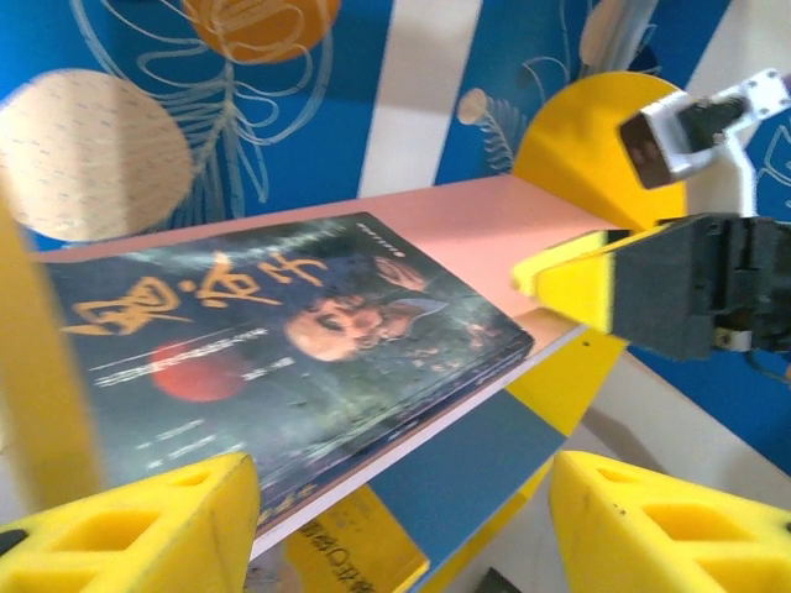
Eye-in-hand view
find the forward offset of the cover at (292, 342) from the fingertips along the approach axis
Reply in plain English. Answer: Depth-wise, along the approach, the cover at (292, 342) lies in front of the fingers by 11.7 centimetres.
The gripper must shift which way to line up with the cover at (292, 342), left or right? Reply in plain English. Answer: The side of the gripper that the cover at (292, 342) is on is the left.
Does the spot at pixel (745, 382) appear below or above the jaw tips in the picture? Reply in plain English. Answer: In the picture, the spot at pixel (745, 382) is above the jaw tips.
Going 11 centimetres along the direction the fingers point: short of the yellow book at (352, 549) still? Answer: yes
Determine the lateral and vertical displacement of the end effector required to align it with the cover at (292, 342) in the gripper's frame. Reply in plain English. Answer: Aligning the claw with the cover at (292, 342) in the end effector's frame takes 4.9 centimetres left and 4.1 centimetres down.
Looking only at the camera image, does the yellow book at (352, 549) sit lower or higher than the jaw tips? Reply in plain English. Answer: The yellow book at (352, 549) is lower in the camera image.
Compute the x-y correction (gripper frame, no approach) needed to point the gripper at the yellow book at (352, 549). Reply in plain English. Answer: Aligning the claw with the yellow book at (352, 549) in the end effector's frame takes 3.7 centimetres left and 27.6 centimetres down.
